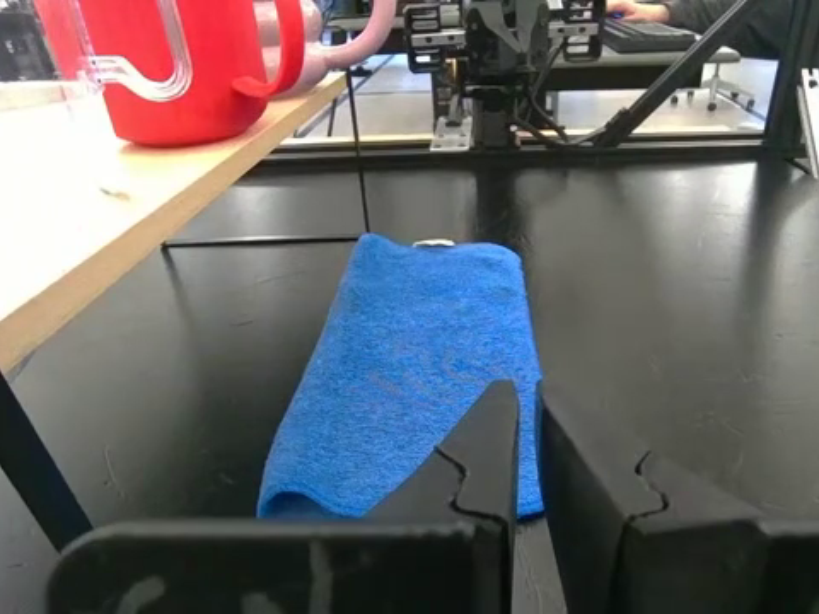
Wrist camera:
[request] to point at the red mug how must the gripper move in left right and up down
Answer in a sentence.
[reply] The offset is 112 millimetres to the left and 66 millimetres up.
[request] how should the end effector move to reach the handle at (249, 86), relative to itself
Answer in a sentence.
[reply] Head 114 millimetres to the left, 67 millimetres up and 175 millimetres forward.
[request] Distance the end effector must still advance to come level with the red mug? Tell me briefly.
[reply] The red mug is 91 millimetres ahead.
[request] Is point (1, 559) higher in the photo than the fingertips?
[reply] No.
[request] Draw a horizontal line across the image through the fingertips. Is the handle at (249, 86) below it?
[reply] No.
